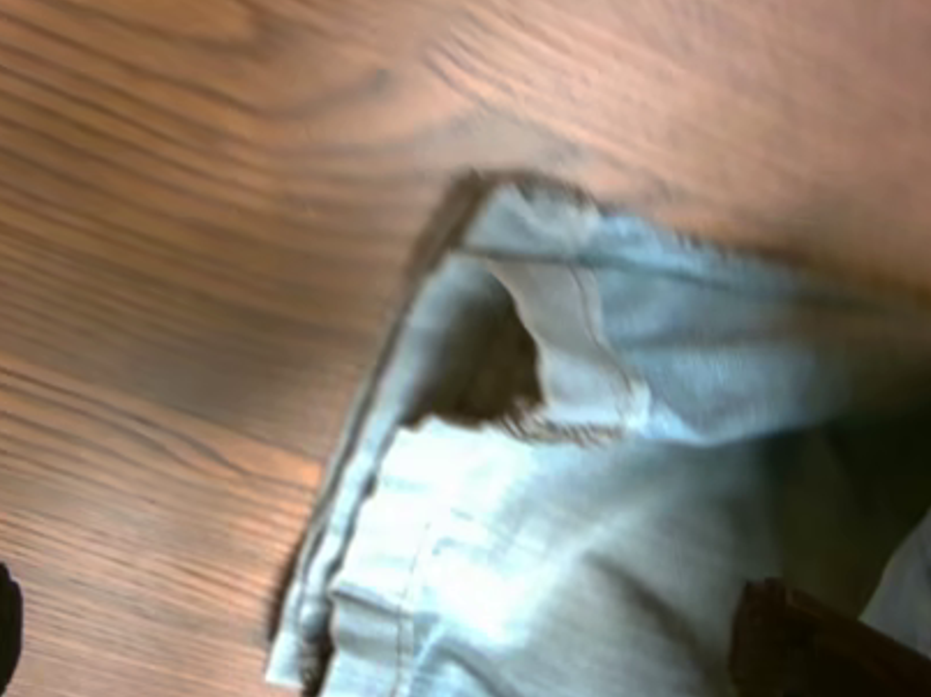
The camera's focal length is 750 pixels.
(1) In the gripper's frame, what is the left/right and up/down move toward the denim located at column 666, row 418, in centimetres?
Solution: right by 9.8 centimetres, down by 6.4 centimetres
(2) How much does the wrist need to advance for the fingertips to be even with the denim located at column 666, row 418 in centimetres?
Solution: 14.5 centimetres
